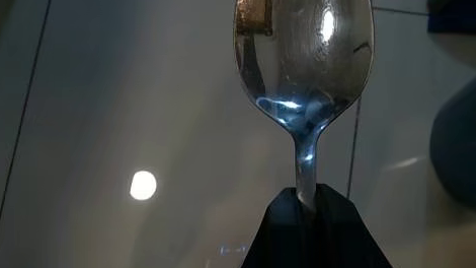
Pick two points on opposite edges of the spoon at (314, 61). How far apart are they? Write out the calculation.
True size ≈ 3.8 cm
Endpoints: (236, 61), (372, 61)
Size in the image = 372 - 236 = 136 px
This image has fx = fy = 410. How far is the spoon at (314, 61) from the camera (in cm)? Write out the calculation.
Depth = focal length · true size / size in the image = 410 · 3.8 / 136 = 11.5 cm
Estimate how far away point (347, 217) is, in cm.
8.4
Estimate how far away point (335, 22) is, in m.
0.113
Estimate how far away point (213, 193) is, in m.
0.642
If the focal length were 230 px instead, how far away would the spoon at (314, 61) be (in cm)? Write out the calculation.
Depth = focal length · true size / size in the image = 230 · 3.8 / 136 = 6.4 cm
